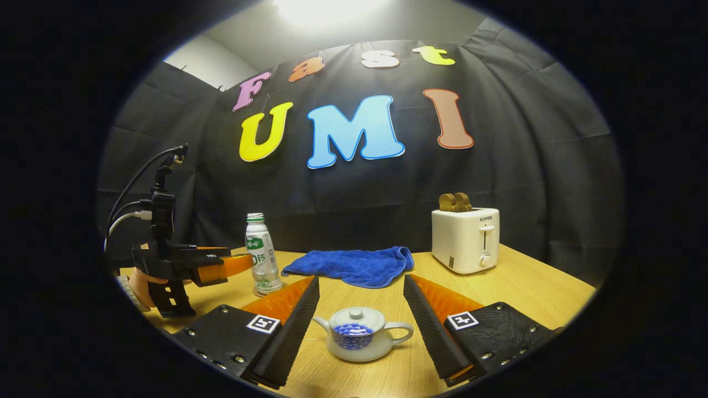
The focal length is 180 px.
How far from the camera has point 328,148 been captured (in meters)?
0.643

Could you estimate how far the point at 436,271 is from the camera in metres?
0.417

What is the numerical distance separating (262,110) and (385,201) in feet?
2.591

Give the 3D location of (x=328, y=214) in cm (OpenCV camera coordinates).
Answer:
(-8.1, -1.0, 68.1)

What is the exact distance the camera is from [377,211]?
2.091 feet

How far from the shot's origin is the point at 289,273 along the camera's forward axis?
0.497 m

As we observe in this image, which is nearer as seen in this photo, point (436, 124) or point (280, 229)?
point (436, 124)

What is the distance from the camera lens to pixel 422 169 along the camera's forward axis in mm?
583

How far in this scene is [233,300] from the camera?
0.934 ft

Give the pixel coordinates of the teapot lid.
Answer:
(357,319)

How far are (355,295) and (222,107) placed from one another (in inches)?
51.11

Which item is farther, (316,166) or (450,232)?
(316,166)

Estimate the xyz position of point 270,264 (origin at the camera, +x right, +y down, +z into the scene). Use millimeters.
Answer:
(-161, 109, 329)

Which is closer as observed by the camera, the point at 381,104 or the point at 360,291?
the point at 360,291

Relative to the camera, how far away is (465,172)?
1.806ft

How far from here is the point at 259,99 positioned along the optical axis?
0.692 meters

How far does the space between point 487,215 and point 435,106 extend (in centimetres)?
53.7

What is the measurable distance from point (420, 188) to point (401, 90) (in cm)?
47.5
